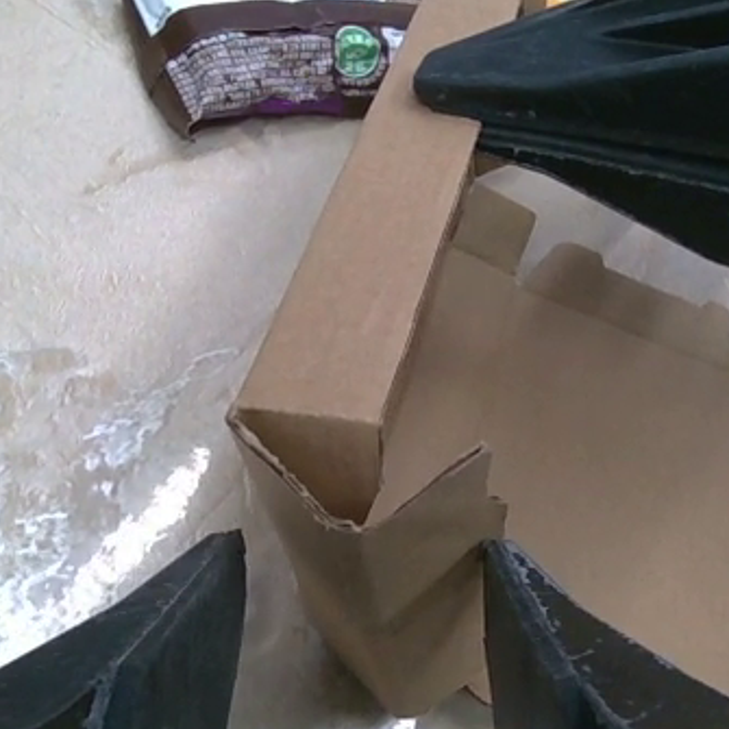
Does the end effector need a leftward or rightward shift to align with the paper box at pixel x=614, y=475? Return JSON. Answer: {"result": "right"}
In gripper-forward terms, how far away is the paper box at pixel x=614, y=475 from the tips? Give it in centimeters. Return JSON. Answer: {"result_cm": 6.8}
